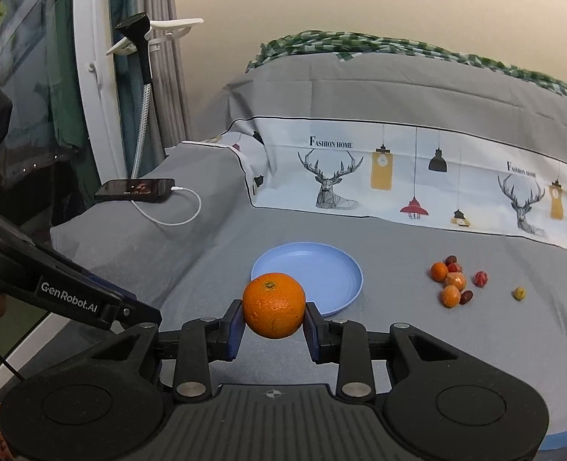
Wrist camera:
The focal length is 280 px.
Q: Does the camera see the phone stand at (x=144, y=110) at a greater distance than the large orange at (x=273, y=304)? True or false?
A: true
Q: Where along the depth axis is point (x=416, y=312), counting from the camera? Tell me briefly.
A: Close to 43.0 centimeters.
Q: quick check: point (x=336, y=337) or point (x=296, y=251) closer to cam? Tell me briefly.
A: Looks like point (x=336, y=337).
Q: For the log: distance between the phone stand at (x=144, y=110) and the large orange at (x=273, y=304)? Tell me briefly.
A: Best guess: 94.1 centimeters.
Q: What depth does the camera see point (x=430, y=212) at? Tell me briefly.
A: Roughly 69.9 centimeters.
